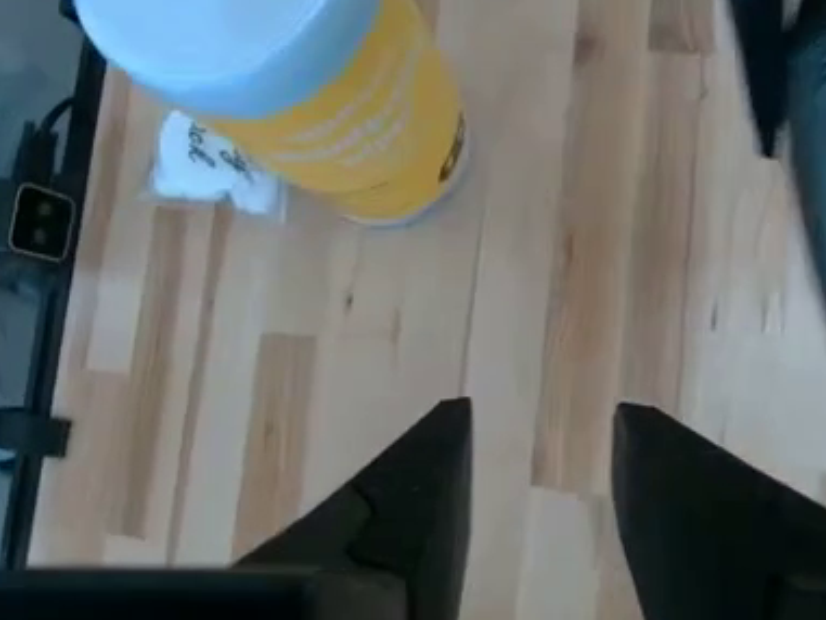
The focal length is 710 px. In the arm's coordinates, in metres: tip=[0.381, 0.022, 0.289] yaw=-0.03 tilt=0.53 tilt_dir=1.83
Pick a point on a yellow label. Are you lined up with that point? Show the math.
Yellow label: pixel (360, 146)
Where the gripper would land: (577, 411)
Error right in the image ≈ -0.089 m
Error up in the image ≈ 0.113 m
Image right, in the arm's axes = (cos(yaw), sin(yaw)) = (cos(-0.03), sin(-0.03)) = (1.000, -0.030)
Image up, in the arm's axes = (-sin(yaw), cos(yaw)) = (0.030, 1.000)
Move = error right · image right + error up · image up = -0.089 · (1.000, -0.030) + 0.113 · (0.030, 1.000) = (-0.086, 0.116) m
New position = tip + move = (0.381, 0.022) + (-0.086, 0.116) = (0.295, 0.138) m
Length of the move = √((-0.086)² + 0.116²) = 0.144 m
Lined up (within 0.02 m)? 0.144 ≥ 0.02, so no
